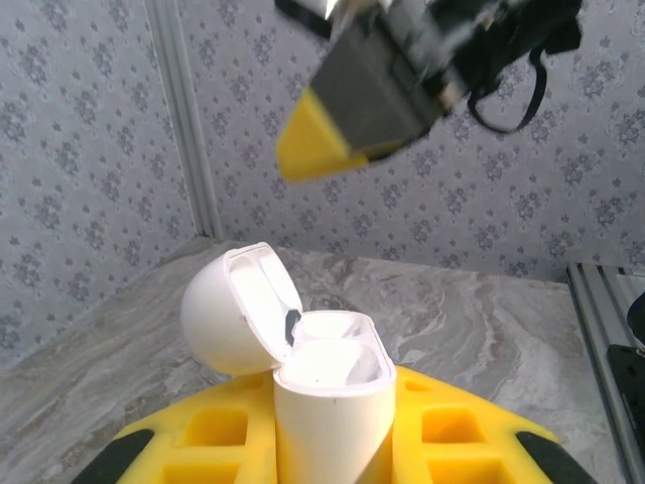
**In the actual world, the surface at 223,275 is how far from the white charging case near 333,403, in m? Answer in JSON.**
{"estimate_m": 0.030}

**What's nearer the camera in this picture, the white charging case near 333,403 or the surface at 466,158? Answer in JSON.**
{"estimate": "white charging case near 333,403"}

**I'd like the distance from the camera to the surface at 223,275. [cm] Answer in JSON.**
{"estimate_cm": 7.2}

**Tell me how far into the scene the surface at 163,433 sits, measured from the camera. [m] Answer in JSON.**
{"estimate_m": 0.062}

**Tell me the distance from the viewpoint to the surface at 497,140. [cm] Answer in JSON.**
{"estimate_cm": 63.9}

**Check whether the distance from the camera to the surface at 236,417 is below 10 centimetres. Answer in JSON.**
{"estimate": true}

